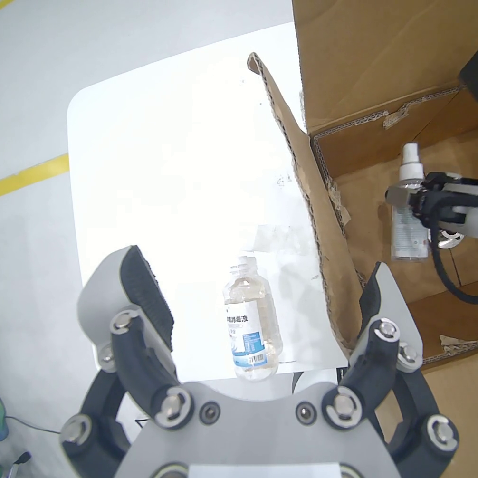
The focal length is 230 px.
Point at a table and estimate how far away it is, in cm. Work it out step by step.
Location: (156, 143)
Endpoints: (172, 57), (224, 378)
Size in pixels = √((224 - 172)² + (378 - 57)²) = 325 px
Physical size ≈ 58.8 cm
Depth = focal length × physical size / size in pixels = 230 × 58.8 / 325 = 41.6 cm
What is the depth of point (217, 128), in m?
0.389
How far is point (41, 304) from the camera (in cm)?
113.1
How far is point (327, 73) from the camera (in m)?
0.165
